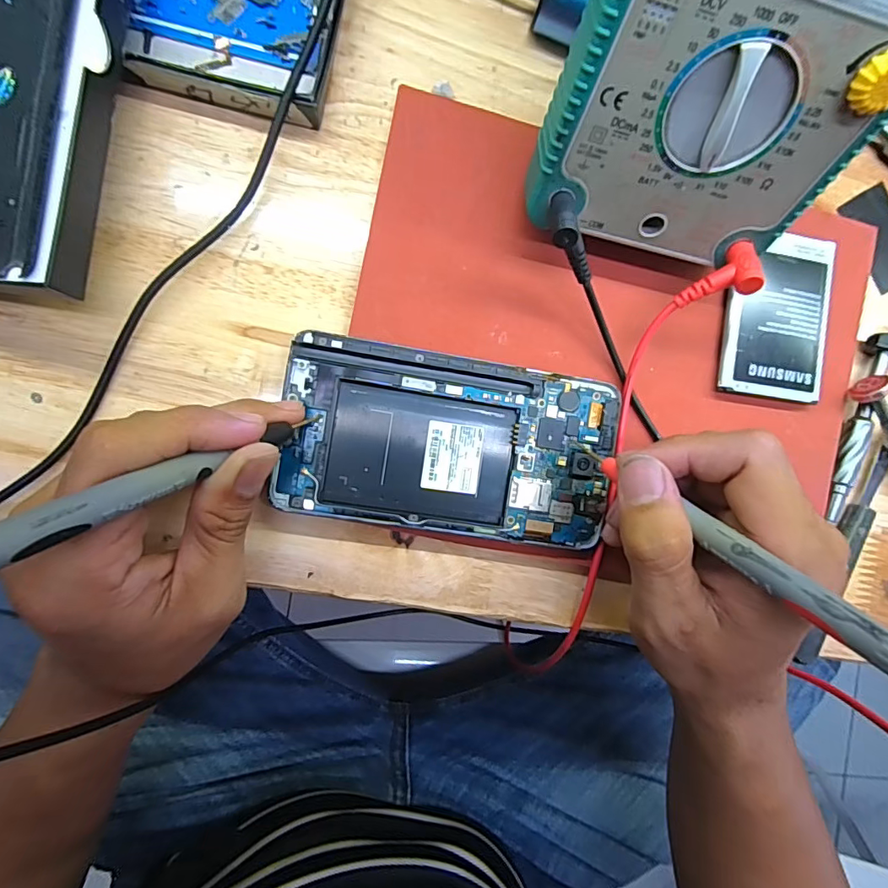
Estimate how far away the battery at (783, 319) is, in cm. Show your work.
Opposite edges: (785, 232), (767, 399)
Physical size across the view: about 8.1 cm
Size in the image = sqrt((785 - 767)^2 + (399 - 232)^2) = 168 px
Focal length: about 500 px
Distance = focal length * physical size / size in the image = 500 * 8.1 / 168 = 24.1 cm
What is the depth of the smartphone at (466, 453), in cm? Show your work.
Opposite edges: (282, 393), (615, 442)
Physical size across the view: about 14.9 cm
Size in the image = sqrt((615 - 282)^2 + (442 - 393)^2) = 337 px
Distance = focal length * physical size / size in the image = 500 * 14.9 / 337 = 22.1 cm
